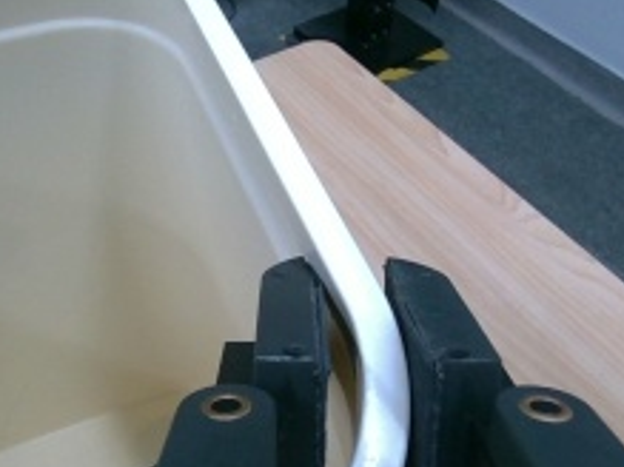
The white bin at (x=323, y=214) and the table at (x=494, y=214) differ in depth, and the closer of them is the white bin.
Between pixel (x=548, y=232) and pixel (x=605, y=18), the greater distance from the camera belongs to pixel (x=605, y=18).
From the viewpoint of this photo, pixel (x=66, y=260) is 247 mm away.
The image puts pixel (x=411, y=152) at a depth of 564 mm.
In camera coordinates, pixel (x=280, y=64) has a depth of 647 mm.
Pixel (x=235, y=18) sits 1797 mm from the camera.
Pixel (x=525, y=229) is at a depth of 505 mm.
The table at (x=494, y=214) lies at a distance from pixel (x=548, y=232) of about 44 mm.
